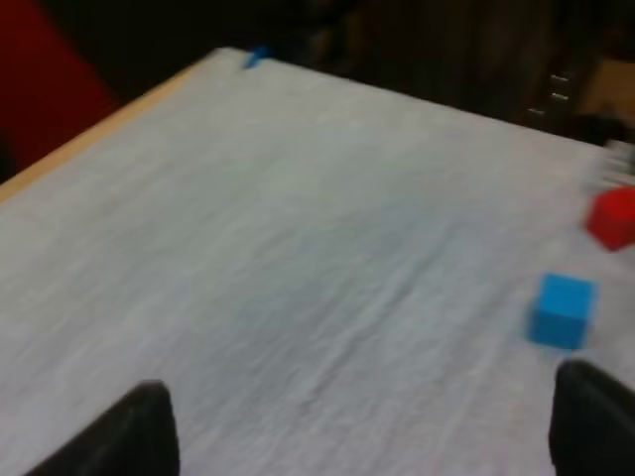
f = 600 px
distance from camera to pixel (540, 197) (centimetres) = 61
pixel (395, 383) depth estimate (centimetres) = 47
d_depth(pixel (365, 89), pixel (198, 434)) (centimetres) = 33
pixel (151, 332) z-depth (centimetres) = 52
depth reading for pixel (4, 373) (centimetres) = 49
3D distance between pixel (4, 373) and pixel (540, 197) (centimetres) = 51
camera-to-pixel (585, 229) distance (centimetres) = 57
